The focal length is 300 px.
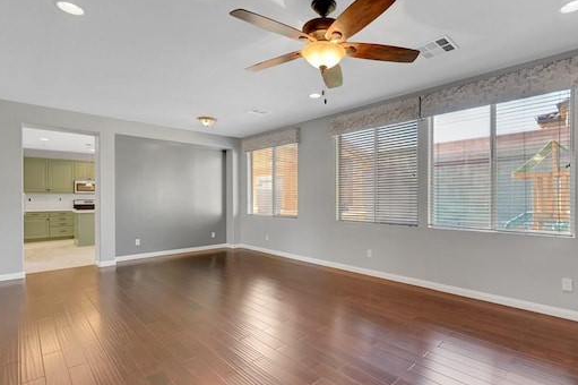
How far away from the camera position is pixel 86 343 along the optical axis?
2.66 metres

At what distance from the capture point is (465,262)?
3.47 m

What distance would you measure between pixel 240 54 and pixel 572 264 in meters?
3.95

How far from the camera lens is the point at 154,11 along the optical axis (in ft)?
8.03

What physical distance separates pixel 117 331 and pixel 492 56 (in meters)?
4.60

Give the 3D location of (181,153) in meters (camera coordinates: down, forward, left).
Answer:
(-0.89, 7.10, 2.41)

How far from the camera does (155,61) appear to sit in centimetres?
334

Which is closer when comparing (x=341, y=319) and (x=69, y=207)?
(x=341, y=319)

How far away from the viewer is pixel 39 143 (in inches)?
323

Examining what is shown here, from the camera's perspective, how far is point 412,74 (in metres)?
3.43

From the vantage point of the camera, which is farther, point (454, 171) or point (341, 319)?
point (454, 171)

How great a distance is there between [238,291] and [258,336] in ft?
4.59

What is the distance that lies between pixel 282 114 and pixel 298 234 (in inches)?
90.8

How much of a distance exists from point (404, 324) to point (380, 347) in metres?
0.55

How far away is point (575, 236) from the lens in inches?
106

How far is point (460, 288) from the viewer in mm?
3495

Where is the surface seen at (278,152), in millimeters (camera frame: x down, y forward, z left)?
(-875, 6588, 184)

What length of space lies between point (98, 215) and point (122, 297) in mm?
2389

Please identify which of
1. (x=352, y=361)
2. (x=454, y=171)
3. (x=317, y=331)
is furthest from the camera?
(x=454, y=171)

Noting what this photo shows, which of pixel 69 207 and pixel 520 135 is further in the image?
pixel 69 207

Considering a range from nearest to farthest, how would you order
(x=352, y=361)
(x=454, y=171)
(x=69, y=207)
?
1. (x=352, y=361)
2. (x=454, y=171)
3. (x=69, y=207)

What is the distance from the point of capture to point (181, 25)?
2.62 meters

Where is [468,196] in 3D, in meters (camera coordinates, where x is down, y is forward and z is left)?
(0.05, 3.53, -2.28)
